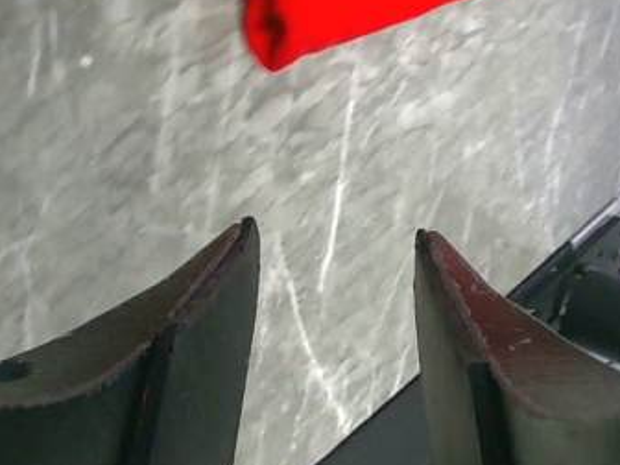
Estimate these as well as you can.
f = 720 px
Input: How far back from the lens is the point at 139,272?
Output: The camera sees the point at 139,272 at a depth of 29.9 centimeters.
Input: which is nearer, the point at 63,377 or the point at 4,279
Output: Between the point at 63,377 and the point at 4,279, the one more in the foreground is the point at 63,377.
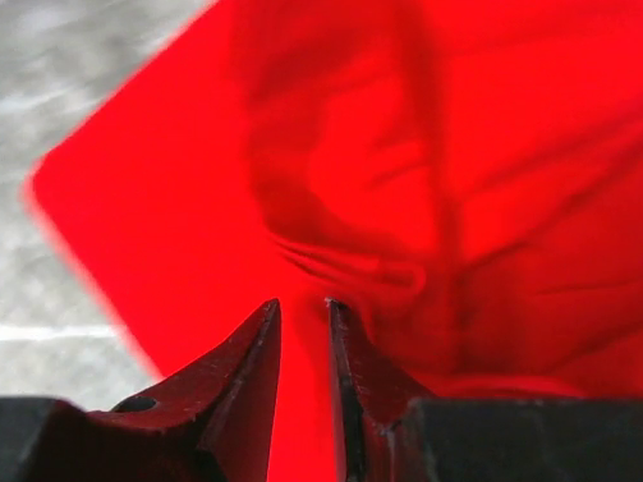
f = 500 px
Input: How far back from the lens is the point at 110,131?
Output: The camera sees the point at 110,131 at a depth of 15.2 centimeters.
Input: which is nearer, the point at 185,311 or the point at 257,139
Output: Between the point at 185,311 and the point at 257,139, the one more in the foreground is the point at 257,139.
